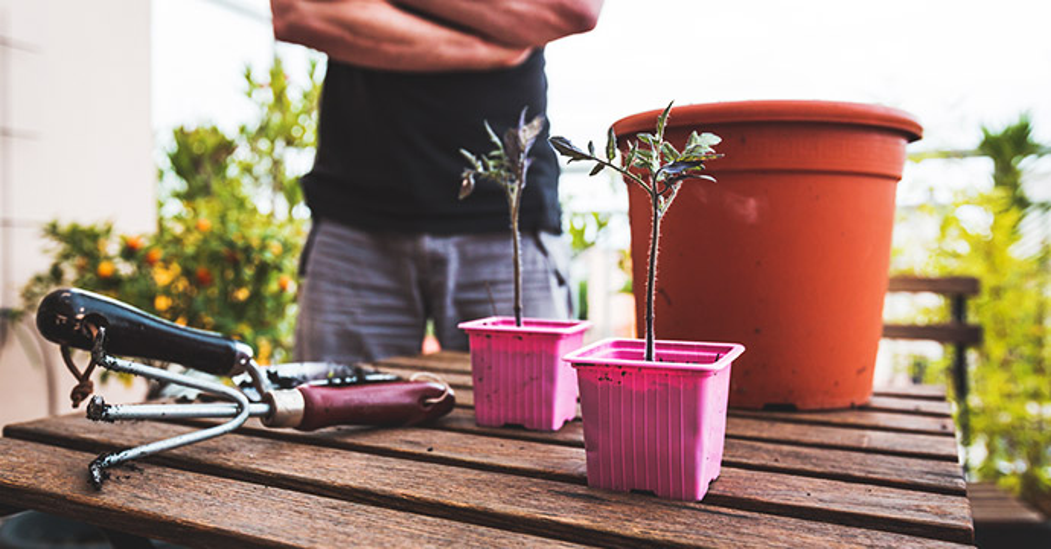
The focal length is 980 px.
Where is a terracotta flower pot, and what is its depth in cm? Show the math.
Location: (782, 244)
Opposite edges: (779, 403), (782, 101)
Span in pixels = sqrt((782 - 779)**2 + (403 - 101)**2) = 302 px
Actual span ~ 23.3 cm
Depth = focal length * actual span / span in pixels = 980 * 23.3 / 302 = 75.6 cm
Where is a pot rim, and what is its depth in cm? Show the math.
Location: (777, 115)
Opposite edges: (613, 124), (917, 121)
Span in pixels = sqrt((917 - 613)**2 + (124 - 121)**2) = 304 px
Actual span ~ 22.8 cm
Depth = focal length * actual span / span in pixels = 980 * 22.8 / 304 = 73.5 cm
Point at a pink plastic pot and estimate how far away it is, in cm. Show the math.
Location: (654, 414)
Opposite edges: (643, 340), (661, 496)
Span in pixels = sqrt((661 - 643)**2 + (496 - 340)**2) = 157 px
Actual span ~ 8.8 cm
Depth = focal length * actual span / span in pixels = 980 * 8.8 / 157 = 54.9 cm
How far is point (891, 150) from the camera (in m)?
0.78
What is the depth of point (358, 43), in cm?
87.7
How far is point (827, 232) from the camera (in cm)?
75.4
